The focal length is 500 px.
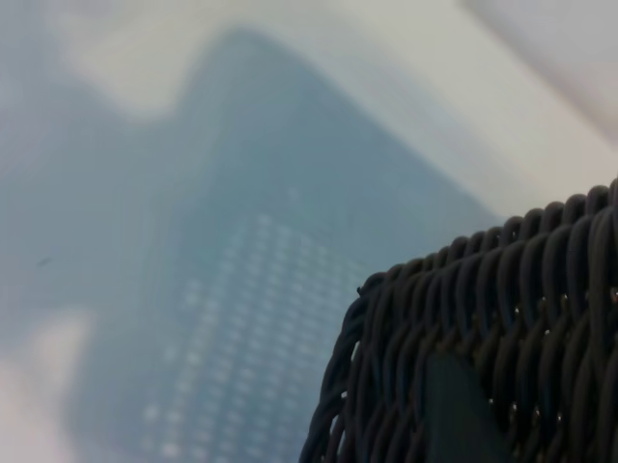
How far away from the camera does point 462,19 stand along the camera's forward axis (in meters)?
0.278

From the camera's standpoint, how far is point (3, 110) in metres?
0.147

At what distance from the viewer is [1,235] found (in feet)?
0.462
